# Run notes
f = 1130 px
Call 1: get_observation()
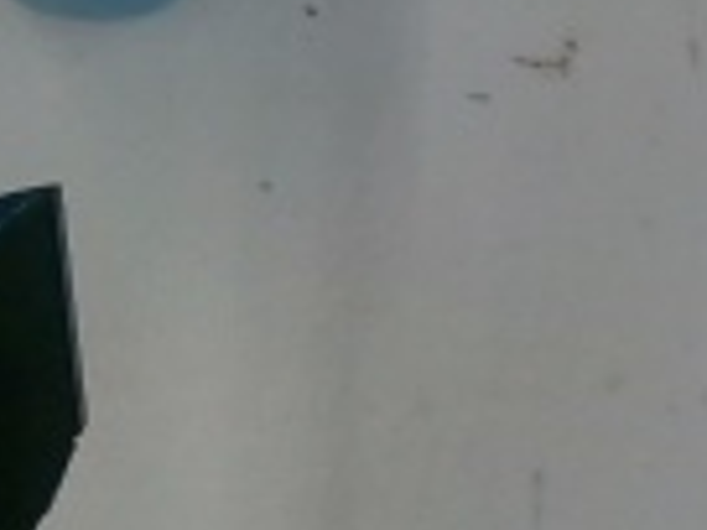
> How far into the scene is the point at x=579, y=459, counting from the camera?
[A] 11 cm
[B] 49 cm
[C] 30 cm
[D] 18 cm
[C]
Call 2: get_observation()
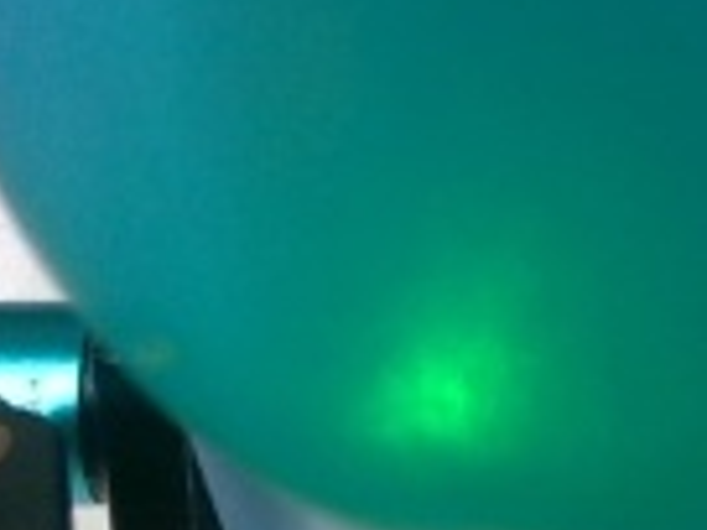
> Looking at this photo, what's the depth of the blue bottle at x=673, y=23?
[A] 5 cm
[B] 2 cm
[A]
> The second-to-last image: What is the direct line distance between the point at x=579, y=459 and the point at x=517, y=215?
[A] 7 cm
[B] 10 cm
[A]
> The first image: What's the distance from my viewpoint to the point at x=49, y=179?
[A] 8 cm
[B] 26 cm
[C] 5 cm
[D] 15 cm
[B]
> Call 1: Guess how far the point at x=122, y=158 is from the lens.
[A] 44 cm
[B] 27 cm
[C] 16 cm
[B]
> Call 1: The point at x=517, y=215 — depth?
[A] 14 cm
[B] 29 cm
[B]
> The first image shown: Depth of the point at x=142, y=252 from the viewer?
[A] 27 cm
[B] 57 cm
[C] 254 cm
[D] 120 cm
[A]
